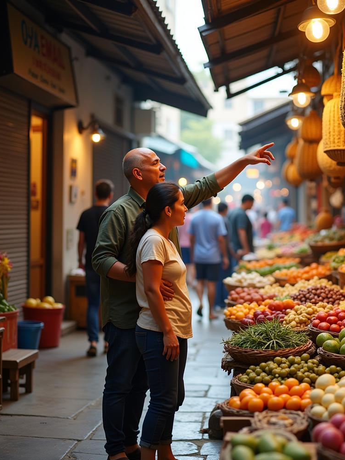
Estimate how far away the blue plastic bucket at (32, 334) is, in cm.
630.1
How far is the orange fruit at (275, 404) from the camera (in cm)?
280.9
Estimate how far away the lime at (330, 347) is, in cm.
339.6
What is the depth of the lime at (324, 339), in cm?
363.5
